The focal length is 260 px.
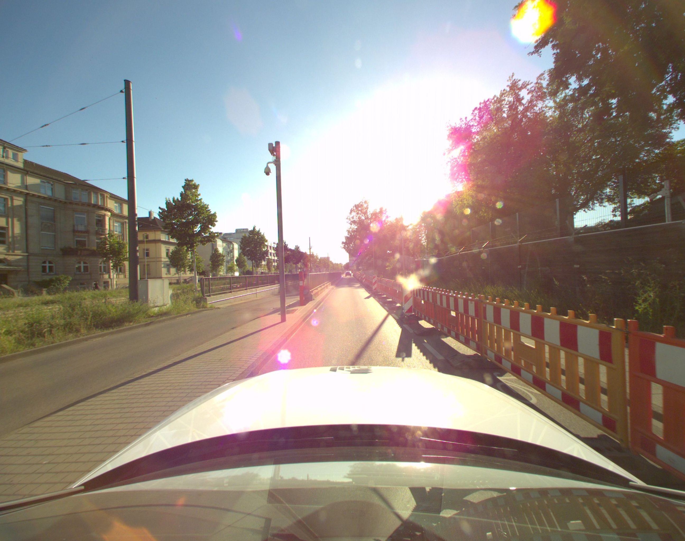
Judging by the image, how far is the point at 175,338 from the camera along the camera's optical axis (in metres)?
6.56

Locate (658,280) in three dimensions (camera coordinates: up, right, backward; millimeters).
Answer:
(-227, 6043, -4978)

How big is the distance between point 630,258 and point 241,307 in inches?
550

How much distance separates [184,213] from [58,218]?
41011 millimetres

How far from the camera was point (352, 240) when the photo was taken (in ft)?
262

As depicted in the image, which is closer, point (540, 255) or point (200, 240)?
point (540, 255)

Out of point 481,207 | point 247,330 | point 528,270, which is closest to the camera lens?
point 247,330

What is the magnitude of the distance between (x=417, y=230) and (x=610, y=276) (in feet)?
162

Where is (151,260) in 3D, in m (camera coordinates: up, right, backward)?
(1.93, -43.80, -57.18)

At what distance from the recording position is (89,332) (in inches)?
268

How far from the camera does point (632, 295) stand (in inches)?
204

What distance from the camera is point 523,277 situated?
9.40 meters

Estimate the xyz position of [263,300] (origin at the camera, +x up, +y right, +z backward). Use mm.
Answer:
(-2077, -5561, -17103)

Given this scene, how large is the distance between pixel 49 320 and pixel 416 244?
51079mm

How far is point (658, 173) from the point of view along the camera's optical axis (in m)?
7.26

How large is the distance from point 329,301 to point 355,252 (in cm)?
5653

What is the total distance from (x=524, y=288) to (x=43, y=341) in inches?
498

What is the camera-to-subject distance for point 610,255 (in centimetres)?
621

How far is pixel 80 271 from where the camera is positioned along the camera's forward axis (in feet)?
146

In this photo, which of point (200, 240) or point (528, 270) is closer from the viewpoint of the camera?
point (528, 270)

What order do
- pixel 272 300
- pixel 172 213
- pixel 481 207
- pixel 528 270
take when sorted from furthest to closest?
1. pixel 481 207
2. pixel 272 300
3. pixel 172 213
4. pixel 528 270

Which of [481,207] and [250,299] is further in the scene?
[481,207]

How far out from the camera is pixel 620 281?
580 centimetres
